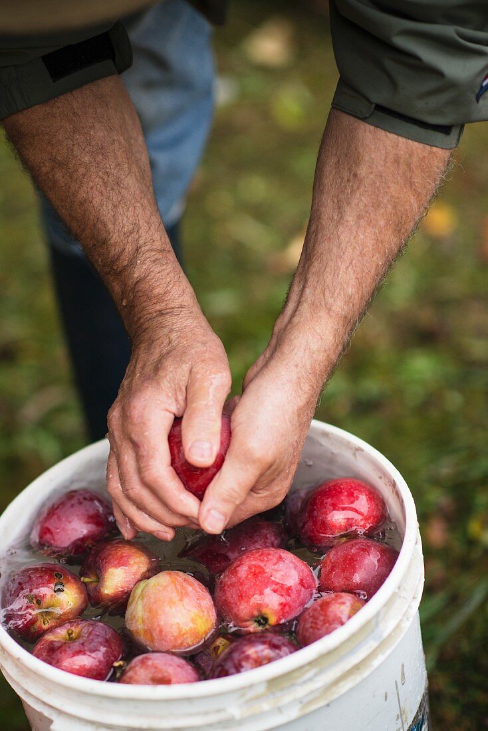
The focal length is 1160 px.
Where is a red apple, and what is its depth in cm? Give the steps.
Pixel: (236, 543)
Edge pixels: (185, 555), (282, 527)
Apparent size = sqrt((282 - 185)^2 + (555 - 527)^2) = 101 px
Actual size ≈ 7.0 cm
Depth = focal length * actual size / apparent size = 1160 * 7.0 / 101 = 80.4 cm
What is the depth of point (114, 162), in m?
0.830
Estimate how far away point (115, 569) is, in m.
0.782
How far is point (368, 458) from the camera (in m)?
0.821
